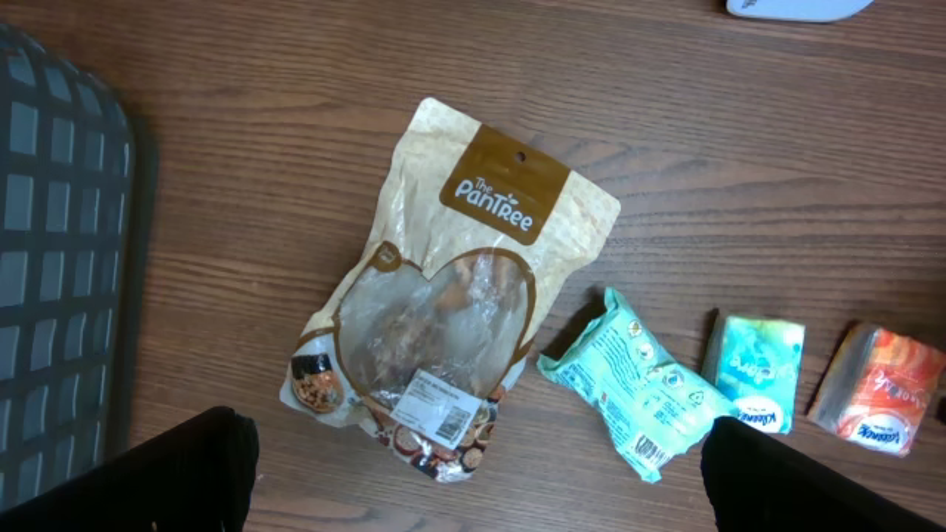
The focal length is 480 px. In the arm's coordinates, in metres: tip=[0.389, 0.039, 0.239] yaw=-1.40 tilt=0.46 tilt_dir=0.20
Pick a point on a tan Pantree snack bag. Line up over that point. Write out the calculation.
Tan Pantree snack bag: pixel (494, 220)
Going straight down, the gripper lands at: (478, 319)
Gap right in the image ≈ 0.010 m
Gap up in the image ≈ 0.063 m
Image right, in the arm's axes = (cos(yaw), sin(yaw)) = (cos(-1.40), sin(-1.40)) = (0.170, -0.985)
Image up, in the arm's axes = (-sin(yaw), cos(yaw)) = (0.985, 0.170)
Move = gap right × image right + gap up × image up = 0.010 × (0.170, -0.985) + 0.063 × (0.985, 0.170) = (0.064, 0.001) m
Goal = tip + move = (0.389, 0.039) + (0.064, 0.001) = (0.453, 0.040) m
Distance to move = √(0.064² + 0.001²) = 0.064 m
Lined up before the move (within 0.02 m)? 0.064 ≥ 0.02, so no
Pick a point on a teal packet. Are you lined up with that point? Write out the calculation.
Teal packet: pixel (658, 405)
Going straight down, the gripper lands at: (478, 319)
Gap right in the image ≈ 0.117 m
Gap up in the image ≈ -0.055 m
Image right, in the arm's axes = (cos(yaw), sin(yaw)) = (cos(-1.40), sin(-1.40)) = (0.170, -0.985)
Image up, in the arm's axes = (-sin(yaw), cos(yaw)) = (0.985, 0.170)
Move = gap right × image right + gap up × image up = 0.117 × (0.170, -0.985) + (-0.055) × (0.985, 0.170) = (-0.034, -0.125) m
Goal = tip + move = (0.389, 0.039) + (-0.034, -0.125) = (0.355, -0.086) m
Distance to move = √((-0.034)² + (-0.125)²) = 0.130 m
Lined up (within 0.02 m)? 0.130 ≥ 0.02, so no
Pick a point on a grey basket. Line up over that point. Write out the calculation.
Grey basket: pixel (67, 141)
Going straight down, the gripper lands at: (478, 319)
Gap right in the image ≈ -0.215 m
Gap up in the image ≈ 0.098 m
Image right, in the arm's axes = (cos(yaw), sin(yaw)) = (cos(-1.40), sin(-1.40)) = (0.170, -0.985)
Image up, in the arm's axes = (-sin(yaw), cos(yaw)) = (0.985, 0.170)
Move = gap right × image right + gap up × image up = -0.215 × (0.170, -0.985) + 0.098 × (0.985, 0.170) = (0.060, 0.228) m
Goal = tip + move = (0.389, 0.039) + (0.060, 0.228) = (0.449, 0.267) m
Distance to move = √(0.060² + 0.228²) = 0.236 m
Lined up before the move (within 0.02 m)? 0.236 ≥ 0.02, so no
